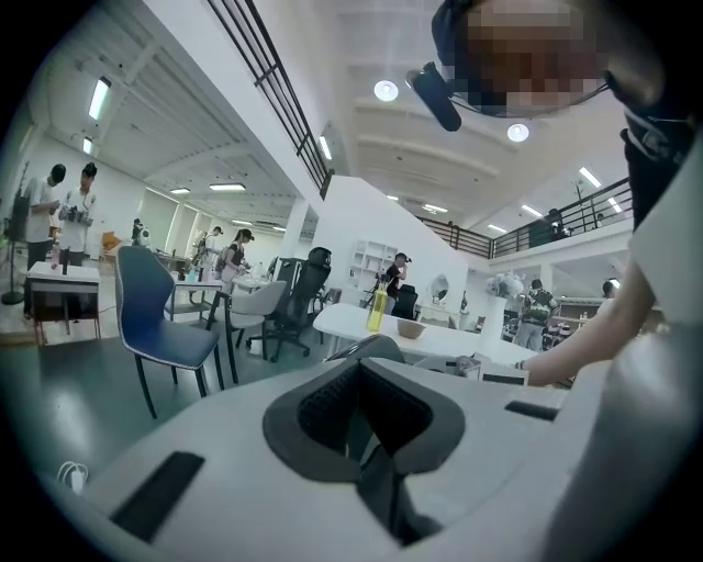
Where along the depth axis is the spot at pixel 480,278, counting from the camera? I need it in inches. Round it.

211

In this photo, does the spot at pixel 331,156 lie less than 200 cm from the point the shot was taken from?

no

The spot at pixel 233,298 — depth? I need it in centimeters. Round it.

89

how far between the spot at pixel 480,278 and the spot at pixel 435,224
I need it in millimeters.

2767

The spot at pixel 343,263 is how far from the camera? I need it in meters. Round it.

3.51

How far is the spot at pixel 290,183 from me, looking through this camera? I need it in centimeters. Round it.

248

